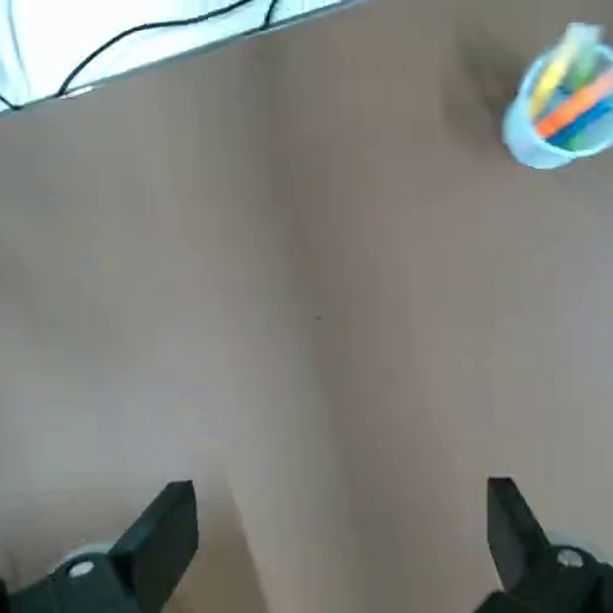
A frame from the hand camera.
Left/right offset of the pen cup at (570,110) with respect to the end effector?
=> Just about 17.4 centimetres right.
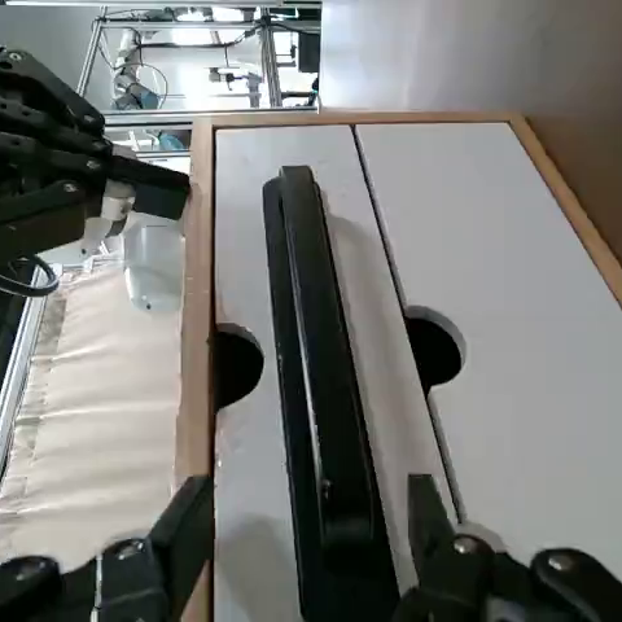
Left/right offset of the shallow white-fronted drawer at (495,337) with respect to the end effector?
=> Just about 7.4 centimetres right.
